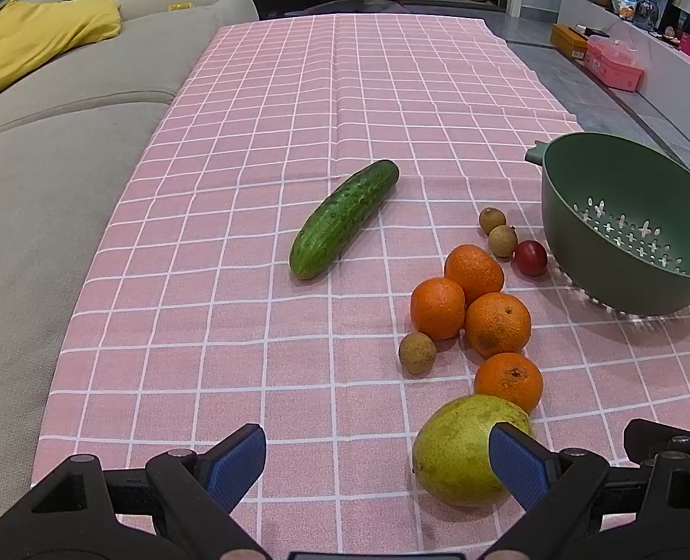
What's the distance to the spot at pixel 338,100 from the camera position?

587 millimetres

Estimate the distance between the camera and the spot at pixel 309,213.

420 millimetres

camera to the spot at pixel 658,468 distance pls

72 millimetres

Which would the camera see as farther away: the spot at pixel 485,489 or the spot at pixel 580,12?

the spot at pixel 580,12

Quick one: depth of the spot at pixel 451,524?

232 millimetres

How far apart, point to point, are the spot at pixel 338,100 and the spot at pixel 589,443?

517 millimetres

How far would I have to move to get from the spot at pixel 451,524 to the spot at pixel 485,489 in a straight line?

47 millimetres

